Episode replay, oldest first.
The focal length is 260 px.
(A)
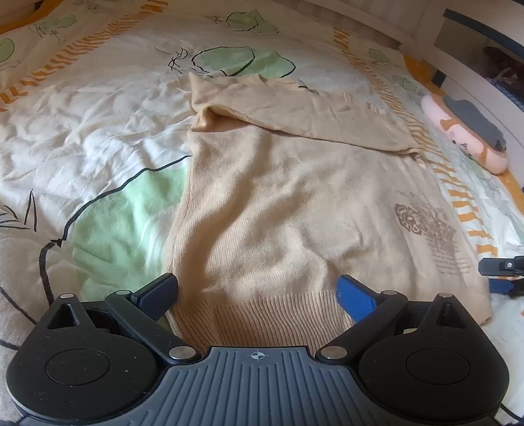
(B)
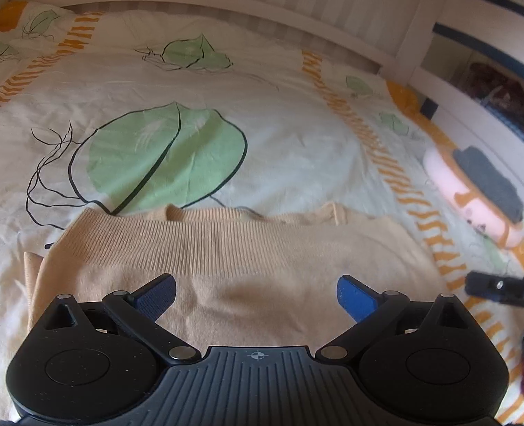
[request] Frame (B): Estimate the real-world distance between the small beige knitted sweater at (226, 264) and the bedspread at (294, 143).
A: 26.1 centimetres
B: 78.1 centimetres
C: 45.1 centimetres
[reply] A: 26.1 centimetres
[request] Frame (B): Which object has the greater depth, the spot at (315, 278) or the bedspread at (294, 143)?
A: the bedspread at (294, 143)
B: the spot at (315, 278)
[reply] A: the bedspread at (294, 143)
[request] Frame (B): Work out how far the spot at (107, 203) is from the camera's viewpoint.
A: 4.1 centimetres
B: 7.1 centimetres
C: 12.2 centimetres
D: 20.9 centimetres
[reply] D: 20.9 centimetres
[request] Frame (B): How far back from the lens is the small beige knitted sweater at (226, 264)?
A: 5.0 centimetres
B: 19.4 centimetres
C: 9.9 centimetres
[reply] B: 19.4 centimetres
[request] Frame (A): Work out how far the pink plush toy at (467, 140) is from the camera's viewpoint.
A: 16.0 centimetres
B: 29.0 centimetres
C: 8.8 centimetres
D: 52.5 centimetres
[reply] D: 52.5 centimetres
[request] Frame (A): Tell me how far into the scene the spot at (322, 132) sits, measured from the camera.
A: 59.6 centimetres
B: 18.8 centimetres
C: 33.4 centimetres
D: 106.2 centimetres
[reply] C: 33.4 centimetres
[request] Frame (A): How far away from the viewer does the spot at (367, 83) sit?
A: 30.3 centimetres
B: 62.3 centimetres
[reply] B: 62.3 centimetres
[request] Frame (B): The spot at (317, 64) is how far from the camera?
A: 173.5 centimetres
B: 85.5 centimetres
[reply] B: 85.5 centimetres
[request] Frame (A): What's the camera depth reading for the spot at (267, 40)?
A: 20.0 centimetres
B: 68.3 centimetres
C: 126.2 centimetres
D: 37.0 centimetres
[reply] B: 68.3 centimetres
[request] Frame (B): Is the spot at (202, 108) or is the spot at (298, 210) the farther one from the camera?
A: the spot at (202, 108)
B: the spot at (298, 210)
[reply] A: the spot at (202, 108)
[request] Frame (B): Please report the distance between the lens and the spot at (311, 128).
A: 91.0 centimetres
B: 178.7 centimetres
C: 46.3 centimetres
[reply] C: 46.3 centimetres
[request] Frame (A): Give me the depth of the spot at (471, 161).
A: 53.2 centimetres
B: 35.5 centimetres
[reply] A: 53.2 centimetres
